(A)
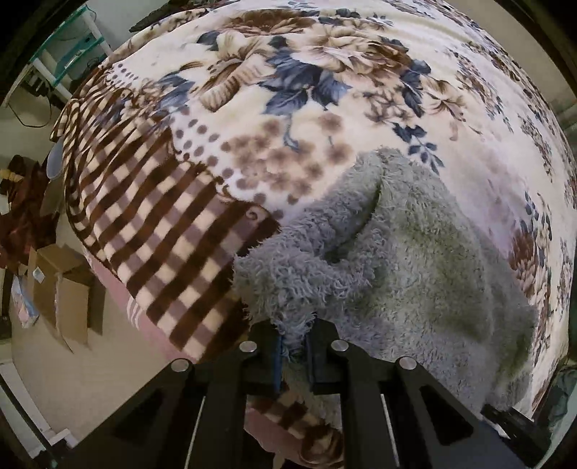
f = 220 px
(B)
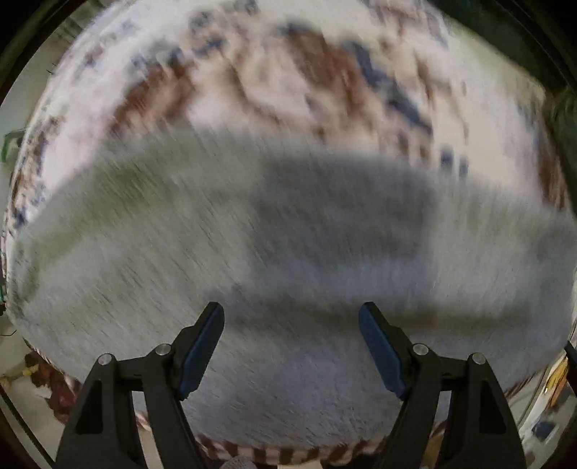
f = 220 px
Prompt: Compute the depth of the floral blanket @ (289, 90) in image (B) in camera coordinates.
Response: 160 mm.

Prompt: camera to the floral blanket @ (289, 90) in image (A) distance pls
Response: 187 mm.

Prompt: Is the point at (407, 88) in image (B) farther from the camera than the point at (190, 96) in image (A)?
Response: No.

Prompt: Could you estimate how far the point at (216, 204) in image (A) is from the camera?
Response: 170 mm.

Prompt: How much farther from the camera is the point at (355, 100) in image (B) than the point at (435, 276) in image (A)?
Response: 29 mm.

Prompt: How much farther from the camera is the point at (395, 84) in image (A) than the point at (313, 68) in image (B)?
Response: 40 mm.

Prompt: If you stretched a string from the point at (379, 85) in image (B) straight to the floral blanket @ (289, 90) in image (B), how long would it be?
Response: 89 mm.

